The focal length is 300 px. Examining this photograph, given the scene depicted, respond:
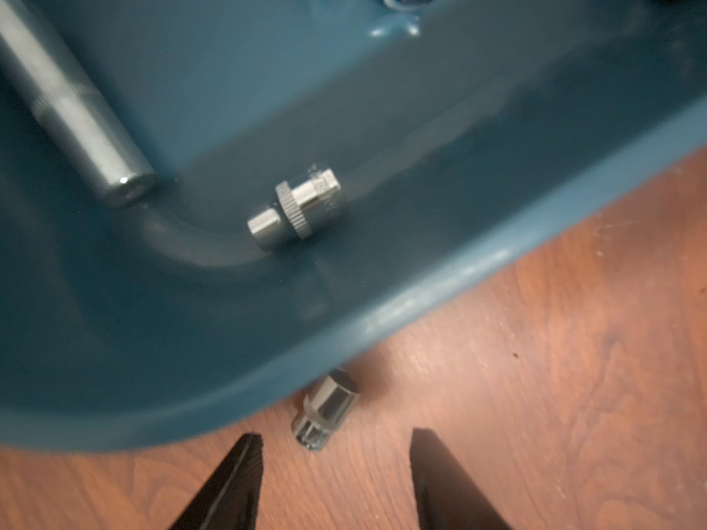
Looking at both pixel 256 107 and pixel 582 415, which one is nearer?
pixel 256 107

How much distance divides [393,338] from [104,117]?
0.112 m

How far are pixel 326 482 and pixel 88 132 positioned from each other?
5.53 inches

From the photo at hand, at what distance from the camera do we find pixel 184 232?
9.5 centimetres

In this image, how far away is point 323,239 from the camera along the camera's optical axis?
8.9 cm

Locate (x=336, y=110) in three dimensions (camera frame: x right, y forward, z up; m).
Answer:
(-0.006, 0.094, 0.045)

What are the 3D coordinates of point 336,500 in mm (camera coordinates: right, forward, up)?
(-8, 124, -94)

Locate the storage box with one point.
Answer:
[426, 293]

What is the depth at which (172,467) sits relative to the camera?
0.377 ft

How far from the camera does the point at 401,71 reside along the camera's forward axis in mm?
94

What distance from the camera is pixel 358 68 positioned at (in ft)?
0.304

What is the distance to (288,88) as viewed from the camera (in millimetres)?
92

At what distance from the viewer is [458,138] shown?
0.097 metres

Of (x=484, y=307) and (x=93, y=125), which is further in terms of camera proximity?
(x=484, y=307)

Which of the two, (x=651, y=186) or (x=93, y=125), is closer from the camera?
(x=93, y=125)

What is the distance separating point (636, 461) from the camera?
134 millimetres

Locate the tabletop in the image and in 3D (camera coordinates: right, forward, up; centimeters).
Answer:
[564, 367], at (8.4, 12.3, -3.9)

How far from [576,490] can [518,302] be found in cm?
9.0

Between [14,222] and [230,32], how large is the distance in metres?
0.074
